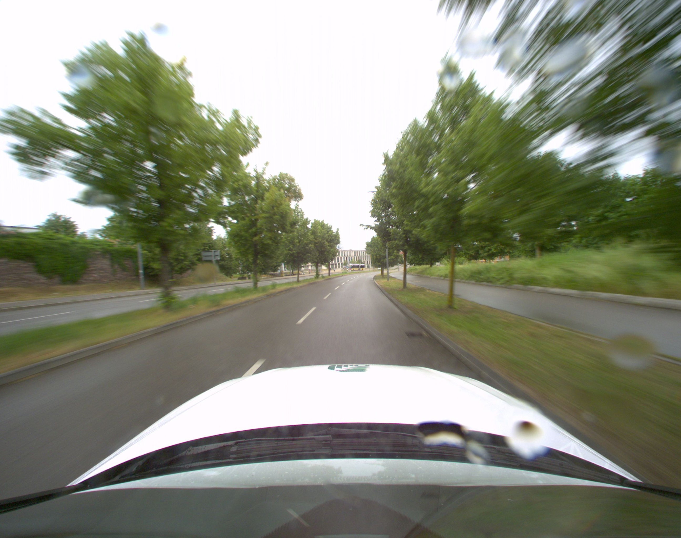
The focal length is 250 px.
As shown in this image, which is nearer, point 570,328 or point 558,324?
point 570,328

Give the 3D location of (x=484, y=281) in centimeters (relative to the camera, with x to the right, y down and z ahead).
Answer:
(874, 87, 1595)

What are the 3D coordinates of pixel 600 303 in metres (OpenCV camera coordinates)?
(7.50, 1.03, 7.48)

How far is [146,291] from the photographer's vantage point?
61.6ft

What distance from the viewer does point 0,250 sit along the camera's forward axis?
1468 centimetres

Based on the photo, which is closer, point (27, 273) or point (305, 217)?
point (27, 273)

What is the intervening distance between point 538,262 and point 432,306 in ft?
28.0

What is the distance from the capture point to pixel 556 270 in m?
10.8

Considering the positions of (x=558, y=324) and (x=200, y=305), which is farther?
(x=200, y=305)

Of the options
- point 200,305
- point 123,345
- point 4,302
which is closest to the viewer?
point 123,345

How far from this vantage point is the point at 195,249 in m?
10.4

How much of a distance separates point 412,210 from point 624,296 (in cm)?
674

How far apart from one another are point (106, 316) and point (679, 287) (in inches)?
631

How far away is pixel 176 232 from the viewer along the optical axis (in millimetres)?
8089

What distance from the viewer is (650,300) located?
6.92 m

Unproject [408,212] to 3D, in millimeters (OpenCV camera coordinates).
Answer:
(2168, -1877, 8778)

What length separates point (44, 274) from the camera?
55.0 ft

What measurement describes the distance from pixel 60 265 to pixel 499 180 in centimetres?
2589

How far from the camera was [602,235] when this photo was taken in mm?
2892

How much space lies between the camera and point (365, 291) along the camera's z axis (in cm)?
1653

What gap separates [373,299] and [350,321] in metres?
5.04

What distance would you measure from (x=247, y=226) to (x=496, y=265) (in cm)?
1604

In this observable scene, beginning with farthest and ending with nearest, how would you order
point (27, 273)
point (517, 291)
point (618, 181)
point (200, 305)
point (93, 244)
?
point (93, 244) → point (27, 273) → point (517, 291) → point (200, 305) → point (618, 181)
